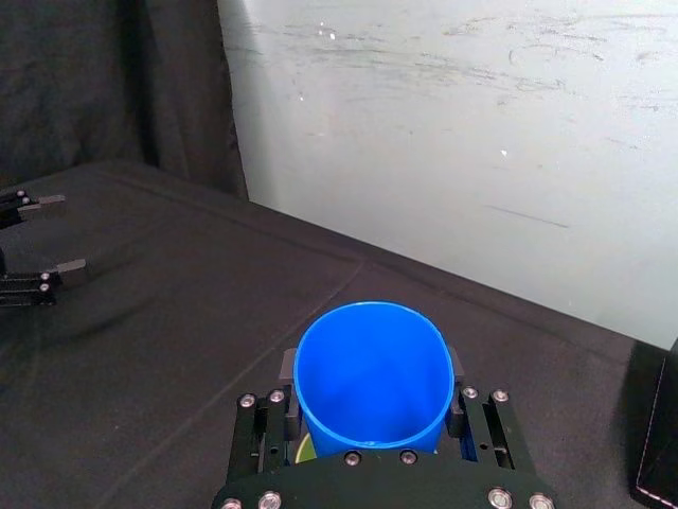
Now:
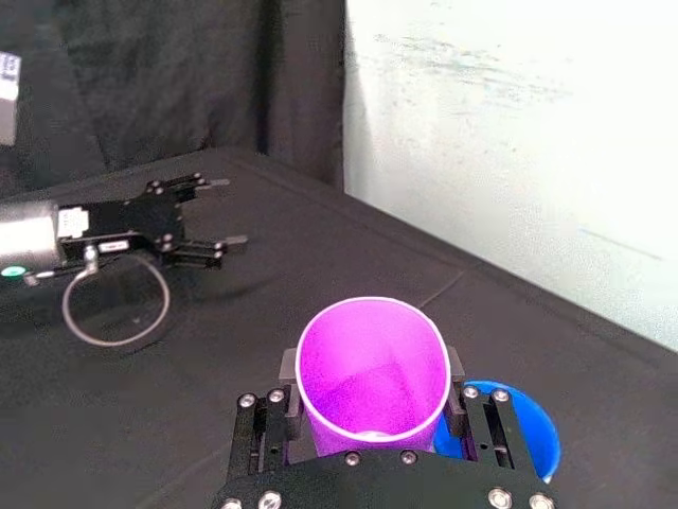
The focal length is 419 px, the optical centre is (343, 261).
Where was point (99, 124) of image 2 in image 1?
out of view
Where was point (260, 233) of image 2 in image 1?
[134, 253]
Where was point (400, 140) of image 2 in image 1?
[299, 135]
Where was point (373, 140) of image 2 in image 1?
[272, 139]
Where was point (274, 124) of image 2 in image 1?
[159, 131]
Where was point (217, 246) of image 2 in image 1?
[44, 277]
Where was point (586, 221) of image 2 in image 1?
[489, 197]
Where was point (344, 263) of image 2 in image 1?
[231, 274]
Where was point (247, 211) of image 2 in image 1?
[121, 229]
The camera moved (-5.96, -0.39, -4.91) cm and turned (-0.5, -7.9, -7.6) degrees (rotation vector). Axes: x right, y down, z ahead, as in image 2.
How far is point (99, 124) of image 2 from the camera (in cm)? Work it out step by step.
Match in image 1: out of view, so can't triangulate
Depth ~ 69.6 cm
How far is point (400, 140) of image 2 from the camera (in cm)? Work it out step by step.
Match in image 1: (299, 135)
Lens distortion: small
Without the rotation = (299, 135) rotated by (0.5, 7.9, 7.6) degrees = (374, 130)
Parallax in x = 374 - 400 = -26 px
Pixels from centre = 374 - 343 = 31 px
Depth = (focal length * move right - pixels from centre * move ahead) / parallax = (419 * (-5.96) - 31 * (-4.91)) / (-26) = (-2497.24 - (-152.21)) / (-26) = -2345.03 / (-26) = 90.2 cm
